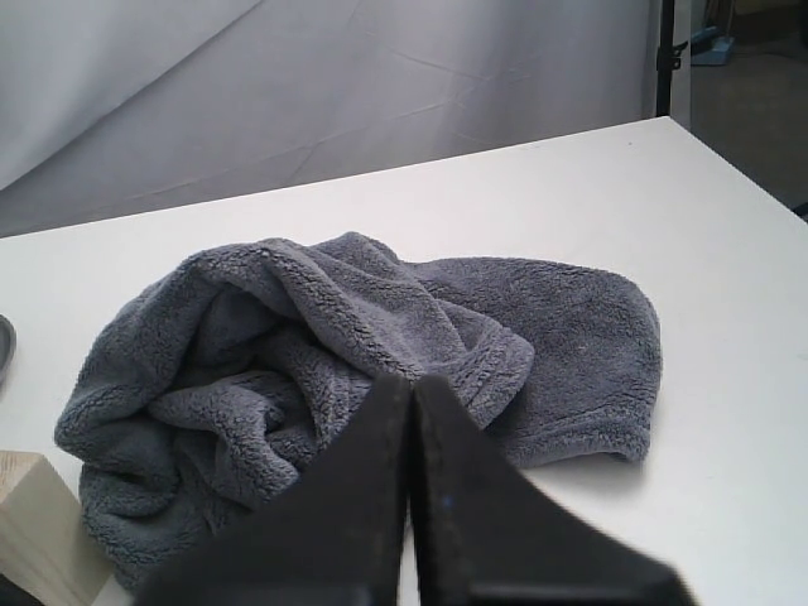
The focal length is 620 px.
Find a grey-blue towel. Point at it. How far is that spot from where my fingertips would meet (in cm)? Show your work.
Where the fingertips would meet: at (410, 452), depth ≈ 12.0 cm
Grey-blue towel: at (225, 375), depth ≈ 30.9 cm
Forward = object depth - fingertip depth = 30.9 - 12.0 = 18.9 cm
Right of the fingertips ≈ -8.9 cm
Down from the fingertips ≈ 1.5 cm
Total distance = √(forward² + right² + down²) = √(18.9² + (-8.9)² + 1.5²) = 20.9 cm
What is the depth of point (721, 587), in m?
0.249
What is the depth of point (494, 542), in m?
0.062
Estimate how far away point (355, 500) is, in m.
0.072
